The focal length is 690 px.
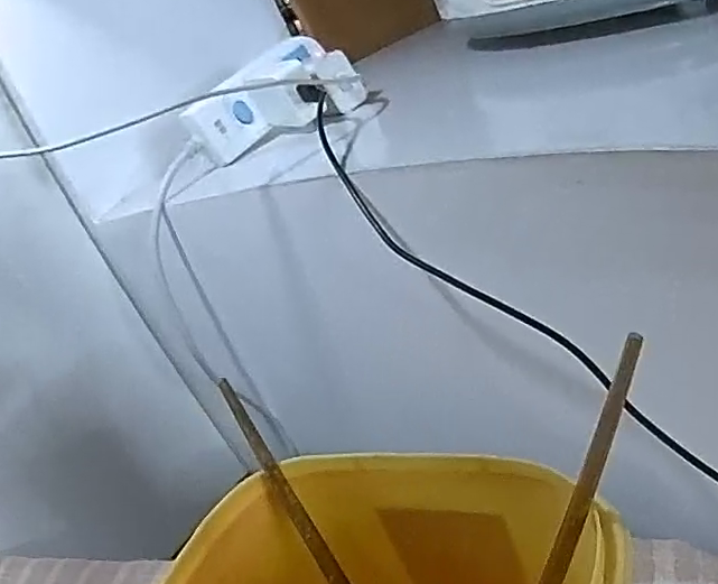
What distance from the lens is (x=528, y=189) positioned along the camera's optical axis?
282 millimetres

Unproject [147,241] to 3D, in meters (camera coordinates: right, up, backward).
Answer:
(-0.169, 0.045, -0.536)

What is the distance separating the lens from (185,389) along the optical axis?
664 mm

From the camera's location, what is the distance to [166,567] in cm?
42.5

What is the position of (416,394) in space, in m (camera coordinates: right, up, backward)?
(0.036, -0.064, -0.432)

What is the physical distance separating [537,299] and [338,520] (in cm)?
14.1

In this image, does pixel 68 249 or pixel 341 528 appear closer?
pixel 341 528

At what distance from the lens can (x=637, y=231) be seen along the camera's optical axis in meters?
0.256

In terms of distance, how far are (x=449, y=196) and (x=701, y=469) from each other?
17.4cm

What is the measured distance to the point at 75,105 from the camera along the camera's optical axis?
564 mm

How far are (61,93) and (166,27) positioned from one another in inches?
5.03

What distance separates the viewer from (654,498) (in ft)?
1.093

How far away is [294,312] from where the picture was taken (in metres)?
0.466

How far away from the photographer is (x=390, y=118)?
0.417m

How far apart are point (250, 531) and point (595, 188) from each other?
0.183 metres

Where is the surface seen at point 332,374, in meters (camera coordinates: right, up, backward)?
(-0.019, -0.058, -0.484)

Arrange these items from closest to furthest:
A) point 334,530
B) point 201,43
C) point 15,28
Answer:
point 334,530, point 15,28, point 201,43

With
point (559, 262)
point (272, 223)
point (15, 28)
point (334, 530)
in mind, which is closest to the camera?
point (334, 530)

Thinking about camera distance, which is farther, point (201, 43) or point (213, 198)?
point (201, 43)

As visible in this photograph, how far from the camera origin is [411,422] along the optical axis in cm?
45.4

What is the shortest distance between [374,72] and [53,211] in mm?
313

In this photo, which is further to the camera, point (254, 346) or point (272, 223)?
point (254, 346)

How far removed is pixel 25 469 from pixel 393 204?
0.419 meters
